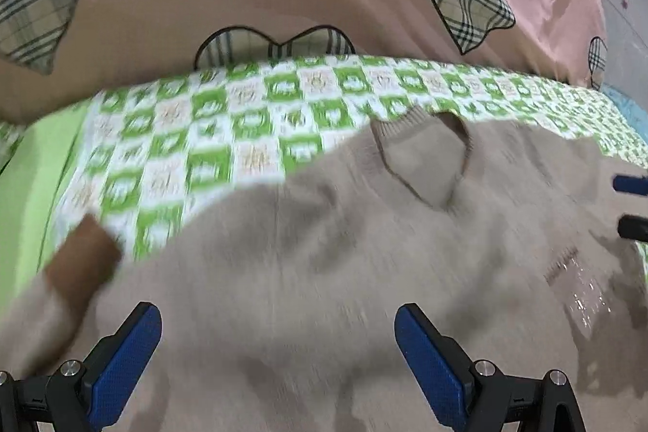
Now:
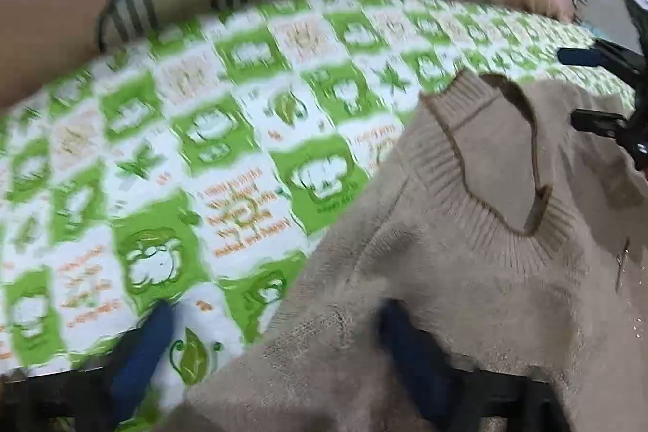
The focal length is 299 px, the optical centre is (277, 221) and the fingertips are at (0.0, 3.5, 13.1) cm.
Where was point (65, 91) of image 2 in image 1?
[169, 86]
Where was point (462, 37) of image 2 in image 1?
[441, 89]
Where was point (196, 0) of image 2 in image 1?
[258, 49]
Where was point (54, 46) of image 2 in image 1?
[166, 56]
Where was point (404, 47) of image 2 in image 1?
[383, 93]
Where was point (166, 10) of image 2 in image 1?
[239, 53]
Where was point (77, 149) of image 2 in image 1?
[172, 118]
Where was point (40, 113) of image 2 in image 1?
[150, 94]
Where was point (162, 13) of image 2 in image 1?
[237, 54]
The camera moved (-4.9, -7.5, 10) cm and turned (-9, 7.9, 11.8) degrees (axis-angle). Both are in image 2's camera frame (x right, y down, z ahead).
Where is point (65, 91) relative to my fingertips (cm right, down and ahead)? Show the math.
Match in image 1: (169, 86)
Lens distortion: too large to triangulate
Depth by eye ~ 15.3 cm
Right of the camera ~ -14.6 cm
Down from the camera ~ -9.0 cm
Offset = (right, down, depth) - fingertips = (-14.6, -9.0, 15.3) - (0.0, 3.5, 13.1) = (-14.6, -12.5, 2.2) cm
If I closed now, would that point be between the fingertips? no
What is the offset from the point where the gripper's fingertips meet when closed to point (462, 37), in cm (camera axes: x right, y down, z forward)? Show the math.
Match in image 1: (441, 89)
Lens distortion: too large to triangulate
Depth by eye ~ 18.5 cm
Right of the camera ~ 16.1 cm
Down from the camera ~ -16.0 cm
Offset = (right, down, depth) - fingertips = (16.1, -16.0, 18.5) - (0.0, 3.5, 13.1) = (16.1, -19.5, 5.4) cm
If I closed now, would that point be between the fingertips? no
